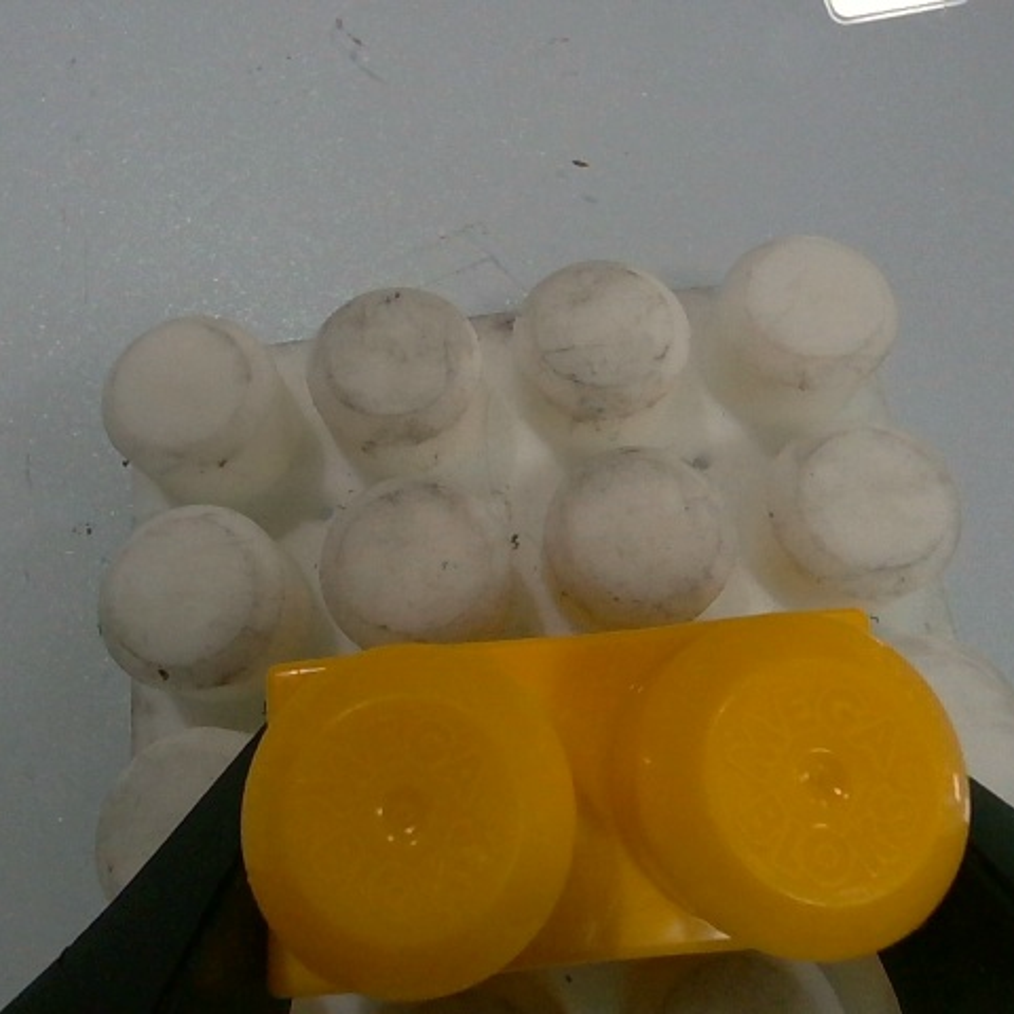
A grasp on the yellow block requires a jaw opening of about 2.8 cm.
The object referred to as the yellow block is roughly 5.6 cm long.
